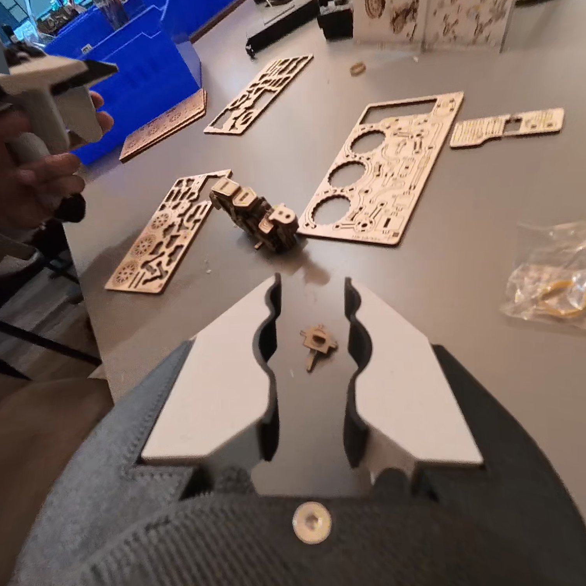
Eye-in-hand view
range to the surface at 410,125 - 11 inches
the surface at 93,24 to the surface at 386,495 straight line - 74 inches
nearer item, the surface at 335,382 vs the surface at 387,179 - The surface at 335,382
the surface at 316,381 range from camera - 7 inches
depth reading for the surface at 386,495 - 2 inches
